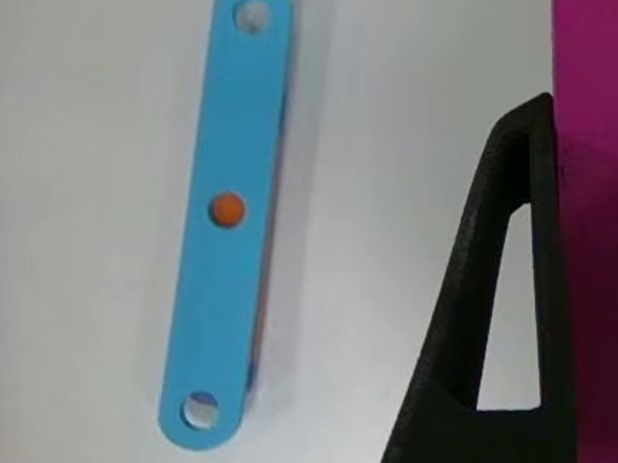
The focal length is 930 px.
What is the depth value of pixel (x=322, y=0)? Estimated at 257 millimeters.
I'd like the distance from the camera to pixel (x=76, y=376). The depth is 270 millimeters.
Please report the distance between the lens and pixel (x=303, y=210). 259 millimeters from the camera.
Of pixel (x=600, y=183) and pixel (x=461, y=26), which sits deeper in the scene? Pixel (x=461, y=26) sits farther back.
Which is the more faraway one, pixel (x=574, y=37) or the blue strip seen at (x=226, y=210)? My answer is the blue strip seen at (x=226, y=210).
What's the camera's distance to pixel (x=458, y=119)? About 251 millimeters from the camera.
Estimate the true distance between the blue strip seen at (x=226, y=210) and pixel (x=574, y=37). Straight line: 147 millimeters.
